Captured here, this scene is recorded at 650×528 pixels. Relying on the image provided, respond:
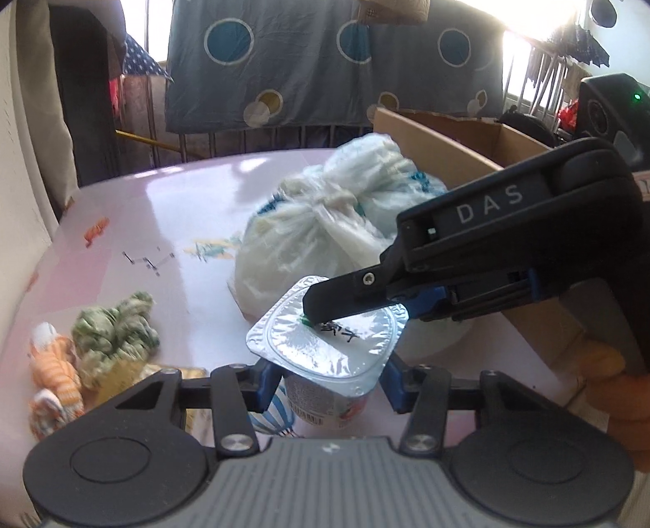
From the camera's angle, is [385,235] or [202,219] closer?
[385,235]

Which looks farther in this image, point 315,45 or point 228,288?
point 315,45

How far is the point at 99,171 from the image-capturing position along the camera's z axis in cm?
62.5

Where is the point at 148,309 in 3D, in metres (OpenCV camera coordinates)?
(-0.152, 0.037, 0.235)

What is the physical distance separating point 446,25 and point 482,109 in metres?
0.542

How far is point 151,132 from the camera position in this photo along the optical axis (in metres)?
1.284

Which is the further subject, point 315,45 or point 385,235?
point 315,45

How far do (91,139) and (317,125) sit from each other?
110.2 cm

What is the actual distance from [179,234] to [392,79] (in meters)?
1.360

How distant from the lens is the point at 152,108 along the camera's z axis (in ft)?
4.000

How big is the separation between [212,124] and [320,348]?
56.92 inches

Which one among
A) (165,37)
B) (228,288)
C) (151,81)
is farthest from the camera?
(151,81)

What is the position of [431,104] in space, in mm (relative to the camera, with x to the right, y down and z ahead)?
(546, -838, 1404)

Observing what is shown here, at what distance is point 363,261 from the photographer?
227mm

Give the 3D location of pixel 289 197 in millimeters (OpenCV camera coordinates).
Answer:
(-34, -64, 297)

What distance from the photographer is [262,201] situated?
17.01 inches

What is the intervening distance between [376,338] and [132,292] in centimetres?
28.3

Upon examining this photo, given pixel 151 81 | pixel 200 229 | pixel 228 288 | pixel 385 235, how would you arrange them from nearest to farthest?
pixel 385 235
pixel 228 288
pixel 200 229
pixel 151 81

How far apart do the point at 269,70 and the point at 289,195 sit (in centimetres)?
121.1

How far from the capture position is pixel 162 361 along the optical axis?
0.766 feet

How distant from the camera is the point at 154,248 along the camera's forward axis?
34.9 centimetres

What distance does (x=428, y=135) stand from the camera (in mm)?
314

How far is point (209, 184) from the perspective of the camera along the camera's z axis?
0.466m
